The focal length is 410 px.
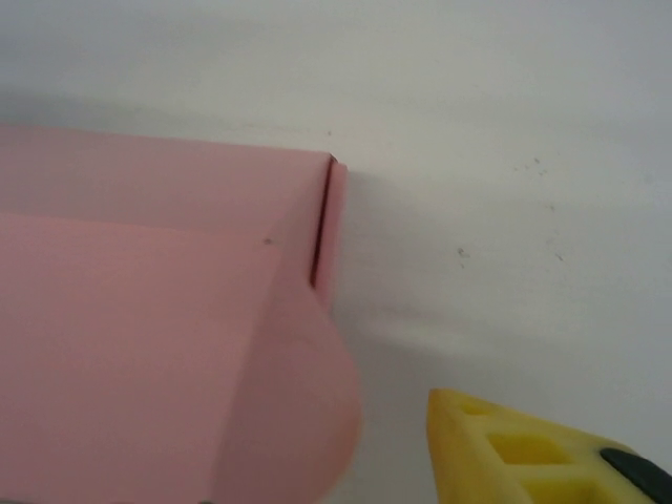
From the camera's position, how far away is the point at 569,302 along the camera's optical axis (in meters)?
0.17

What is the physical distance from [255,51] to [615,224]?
0.22 meters

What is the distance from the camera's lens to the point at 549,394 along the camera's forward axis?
0.490 ft

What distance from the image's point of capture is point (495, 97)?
0.770ft

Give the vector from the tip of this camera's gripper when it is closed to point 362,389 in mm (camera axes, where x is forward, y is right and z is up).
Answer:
(56, 8, -14)

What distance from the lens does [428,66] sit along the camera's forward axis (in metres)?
0.25

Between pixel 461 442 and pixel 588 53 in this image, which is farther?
pixel 588 53

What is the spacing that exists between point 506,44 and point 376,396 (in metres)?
0.24

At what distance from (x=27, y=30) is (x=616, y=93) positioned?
368 mm

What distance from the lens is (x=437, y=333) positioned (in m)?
0.16

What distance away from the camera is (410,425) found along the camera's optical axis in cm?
14.3

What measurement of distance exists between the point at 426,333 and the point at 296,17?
0.756 ft

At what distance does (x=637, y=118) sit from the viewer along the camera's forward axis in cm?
22.7

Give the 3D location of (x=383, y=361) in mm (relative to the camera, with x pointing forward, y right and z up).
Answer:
(155, 17, -41)

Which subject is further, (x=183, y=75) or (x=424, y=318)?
(x=183, y=75)

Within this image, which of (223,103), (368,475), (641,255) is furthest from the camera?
(223,103)

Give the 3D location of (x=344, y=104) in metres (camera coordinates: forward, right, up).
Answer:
(0.230, 0.004, 0.083)

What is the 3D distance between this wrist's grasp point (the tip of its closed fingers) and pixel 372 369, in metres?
0.06

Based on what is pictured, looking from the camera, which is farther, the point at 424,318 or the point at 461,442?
the point at 424,318

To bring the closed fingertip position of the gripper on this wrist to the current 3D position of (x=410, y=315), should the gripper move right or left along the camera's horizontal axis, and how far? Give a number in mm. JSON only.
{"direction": "right", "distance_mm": 28}

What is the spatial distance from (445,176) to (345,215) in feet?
0.18

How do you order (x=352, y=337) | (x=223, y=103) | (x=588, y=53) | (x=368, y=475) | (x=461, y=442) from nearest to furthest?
(x=461, y=442) → (x=368, y=475) → (x=352, y=337) → (x=223, y=103) → (x=588, y=53)

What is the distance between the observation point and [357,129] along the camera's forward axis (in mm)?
220

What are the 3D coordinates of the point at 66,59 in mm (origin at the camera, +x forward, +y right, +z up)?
(248, -166, 118)

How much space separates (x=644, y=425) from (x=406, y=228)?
11.4 centimetres

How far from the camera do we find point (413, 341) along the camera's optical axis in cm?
15.9

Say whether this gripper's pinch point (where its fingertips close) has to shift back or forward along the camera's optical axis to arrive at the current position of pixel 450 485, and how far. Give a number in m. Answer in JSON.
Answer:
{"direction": "back", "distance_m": 0.025}
